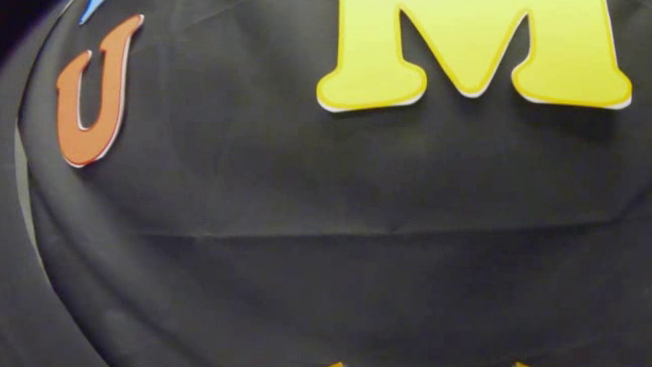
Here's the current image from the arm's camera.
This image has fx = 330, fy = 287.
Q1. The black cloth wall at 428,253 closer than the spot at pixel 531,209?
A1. no

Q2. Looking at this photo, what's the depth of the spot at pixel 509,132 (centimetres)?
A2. It's about 29.7 centimetres away.

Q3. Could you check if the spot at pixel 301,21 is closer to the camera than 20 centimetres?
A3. no

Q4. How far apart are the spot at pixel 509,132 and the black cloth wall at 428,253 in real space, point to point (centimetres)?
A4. roughly 19.0 centimetres

